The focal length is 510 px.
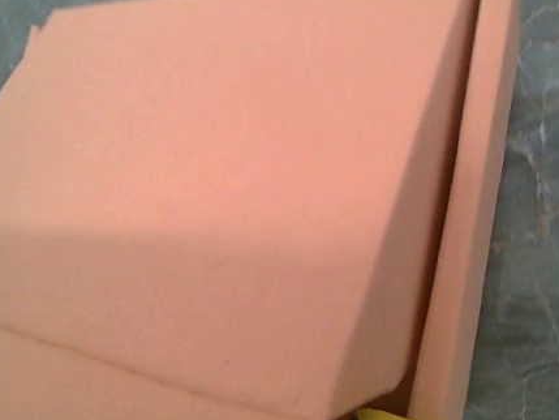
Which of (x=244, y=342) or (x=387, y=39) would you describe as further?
(x=387, y=39)

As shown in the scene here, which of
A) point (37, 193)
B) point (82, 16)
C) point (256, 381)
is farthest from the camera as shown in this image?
point (82, 16)

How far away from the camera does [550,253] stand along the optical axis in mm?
130

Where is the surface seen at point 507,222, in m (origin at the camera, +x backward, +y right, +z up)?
(-0.136, 0.063, -0.003)

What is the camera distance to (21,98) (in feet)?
0.54

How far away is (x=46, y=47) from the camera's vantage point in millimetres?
173

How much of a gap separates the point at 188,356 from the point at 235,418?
0.76 inches

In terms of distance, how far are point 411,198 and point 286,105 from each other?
37 mm

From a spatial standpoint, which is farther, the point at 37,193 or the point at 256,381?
the point at 37,193

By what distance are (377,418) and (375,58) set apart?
0.238ft

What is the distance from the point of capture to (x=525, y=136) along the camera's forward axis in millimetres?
139

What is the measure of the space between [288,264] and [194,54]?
7.2 centimetres

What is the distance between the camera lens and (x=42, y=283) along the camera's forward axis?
0.379ft

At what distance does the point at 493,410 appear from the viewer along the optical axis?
0.416 ft

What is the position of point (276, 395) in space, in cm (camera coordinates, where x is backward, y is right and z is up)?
(-7.9, 0.0, -2.9)

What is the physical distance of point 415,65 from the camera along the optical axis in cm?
10.4

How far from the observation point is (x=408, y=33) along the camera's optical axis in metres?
0.11

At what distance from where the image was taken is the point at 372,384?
84 mm

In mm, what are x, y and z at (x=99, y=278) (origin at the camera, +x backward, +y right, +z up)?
(-109, -38, -15)

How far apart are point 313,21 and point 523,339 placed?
96 mm

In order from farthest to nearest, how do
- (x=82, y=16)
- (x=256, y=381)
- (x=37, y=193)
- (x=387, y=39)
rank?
1. (x=82, y=16)
2. (x=37, y=193)
3. (x=387, y=39)
4. (x=256, y=381)

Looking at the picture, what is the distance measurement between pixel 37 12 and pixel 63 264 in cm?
18.5

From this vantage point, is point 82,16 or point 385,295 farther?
point 82,16
